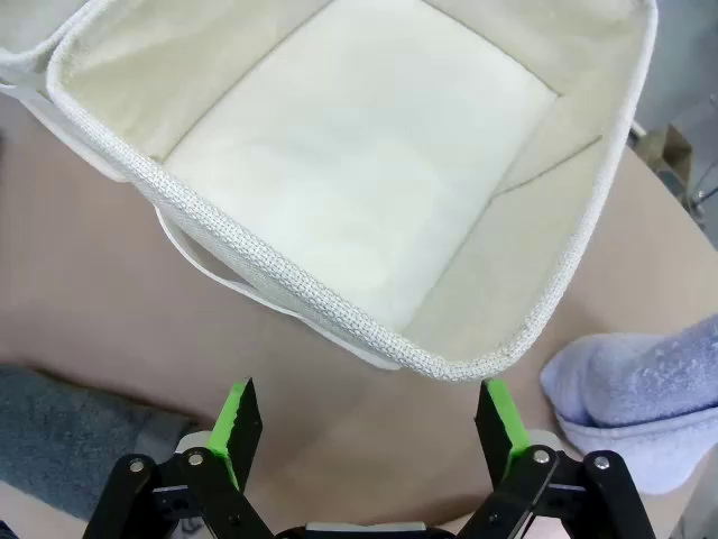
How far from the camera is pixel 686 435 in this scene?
0.153m

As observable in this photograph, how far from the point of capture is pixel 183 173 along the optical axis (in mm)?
252

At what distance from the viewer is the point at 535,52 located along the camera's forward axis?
0.275 m

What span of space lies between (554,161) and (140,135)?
238 mm

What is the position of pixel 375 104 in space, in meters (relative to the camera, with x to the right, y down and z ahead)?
(0.011, -0.125, 0.277)

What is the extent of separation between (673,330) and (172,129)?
1.420 feet

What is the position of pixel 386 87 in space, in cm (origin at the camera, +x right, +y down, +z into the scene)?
(2.0, -14.2, 28.1)

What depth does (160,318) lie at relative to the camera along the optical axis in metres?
0.237

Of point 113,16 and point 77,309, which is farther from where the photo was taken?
point 77,309

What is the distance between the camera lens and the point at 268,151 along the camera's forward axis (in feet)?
0.859

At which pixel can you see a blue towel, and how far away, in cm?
[645,389], 16.1 cm

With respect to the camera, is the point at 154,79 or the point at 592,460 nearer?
the point at 592,460

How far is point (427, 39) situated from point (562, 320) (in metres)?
0.246

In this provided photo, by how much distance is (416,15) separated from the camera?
0.974 feet

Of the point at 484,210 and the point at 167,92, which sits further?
the point at 484,210

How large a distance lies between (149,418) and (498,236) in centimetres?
21.8

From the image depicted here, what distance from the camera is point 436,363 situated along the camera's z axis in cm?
11.1

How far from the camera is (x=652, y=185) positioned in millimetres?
308
